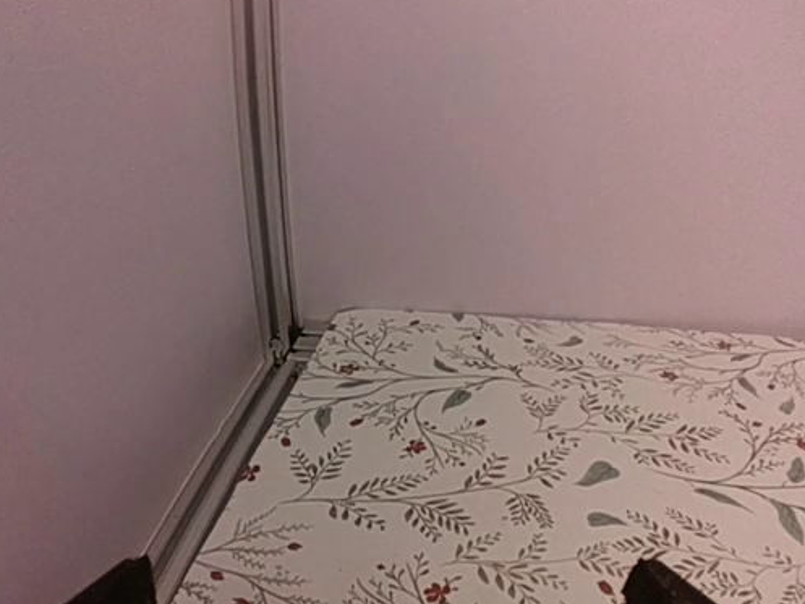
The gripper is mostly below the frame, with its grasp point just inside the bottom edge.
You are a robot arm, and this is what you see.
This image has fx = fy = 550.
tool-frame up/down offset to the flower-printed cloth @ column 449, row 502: Down: 14 centimeters.
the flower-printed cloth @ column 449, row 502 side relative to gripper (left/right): Right.
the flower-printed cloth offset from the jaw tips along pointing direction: 17 centimeters.
